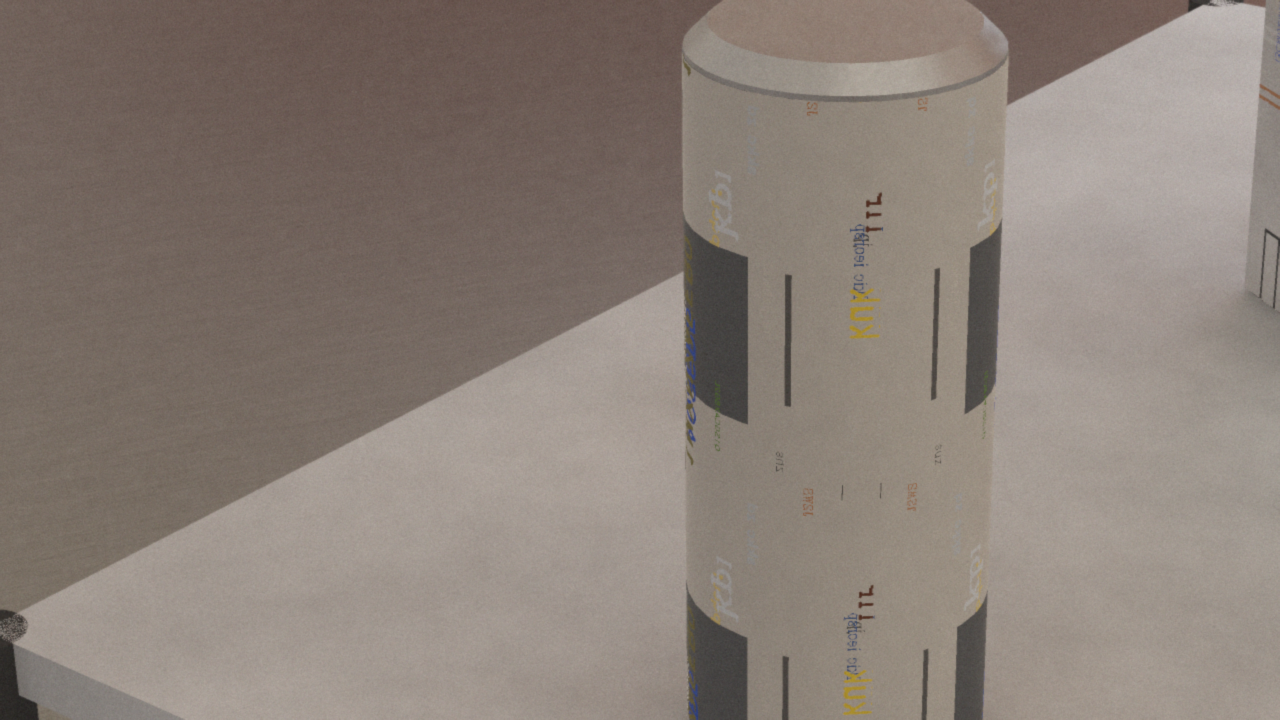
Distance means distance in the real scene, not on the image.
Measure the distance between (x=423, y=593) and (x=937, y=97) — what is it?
0.574 feet

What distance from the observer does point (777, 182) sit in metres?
0.468

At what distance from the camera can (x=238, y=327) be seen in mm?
2047

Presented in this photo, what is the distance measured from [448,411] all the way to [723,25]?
0.664 feet

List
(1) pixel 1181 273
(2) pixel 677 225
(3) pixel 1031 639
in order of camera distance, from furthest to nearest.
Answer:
1. (2) pixel 677 225
2. (1) pixel 1181 273
3. (3) pixel 1031 639

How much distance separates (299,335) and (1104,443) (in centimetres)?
142.9

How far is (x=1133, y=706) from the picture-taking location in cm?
54.3

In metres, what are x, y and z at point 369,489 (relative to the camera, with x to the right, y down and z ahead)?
(-0.057, 0.027, 0.628)

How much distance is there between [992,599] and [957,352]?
0.108 metres

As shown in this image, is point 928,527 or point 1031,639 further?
point 1031,639

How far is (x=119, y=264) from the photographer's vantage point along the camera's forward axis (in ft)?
7.069

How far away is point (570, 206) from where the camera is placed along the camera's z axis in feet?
7.377

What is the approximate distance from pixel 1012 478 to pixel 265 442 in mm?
1290

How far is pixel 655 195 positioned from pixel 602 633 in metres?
1.707

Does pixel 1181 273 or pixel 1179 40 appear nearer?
pixel 1181 273

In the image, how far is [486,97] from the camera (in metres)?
2.481

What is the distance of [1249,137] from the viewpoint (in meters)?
0.818

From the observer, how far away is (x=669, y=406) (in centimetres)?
66.3

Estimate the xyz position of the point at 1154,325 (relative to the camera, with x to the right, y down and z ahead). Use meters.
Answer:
(0.122, -0.008, 0.701)

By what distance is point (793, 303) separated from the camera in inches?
18.71

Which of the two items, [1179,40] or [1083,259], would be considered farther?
[1179,40]

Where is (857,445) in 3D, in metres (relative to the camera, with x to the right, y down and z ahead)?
(0.035, 0.014, 0.484)

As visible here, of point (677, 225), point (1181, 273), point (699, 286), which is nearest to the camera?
point (699, 286)
